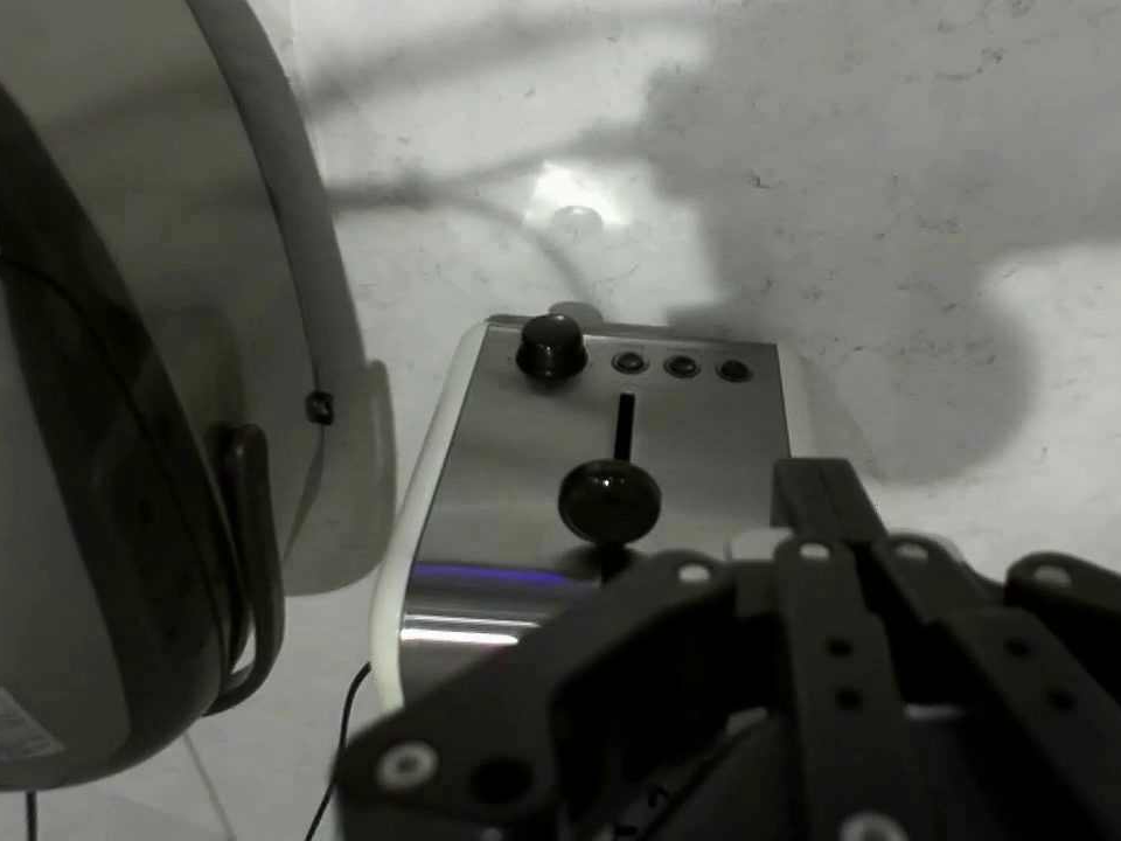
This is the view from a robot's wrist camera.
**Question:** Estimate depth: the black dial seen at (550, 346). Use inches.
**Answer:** 13.5 in

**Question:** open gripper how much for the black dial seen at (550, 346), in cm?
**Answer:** 2.8 cm

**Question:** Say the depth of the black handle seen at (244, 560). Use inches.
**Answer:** 12.7 in

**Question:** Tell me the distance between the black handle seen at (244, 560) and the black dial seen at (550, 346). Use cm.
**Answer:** 14.1 cm

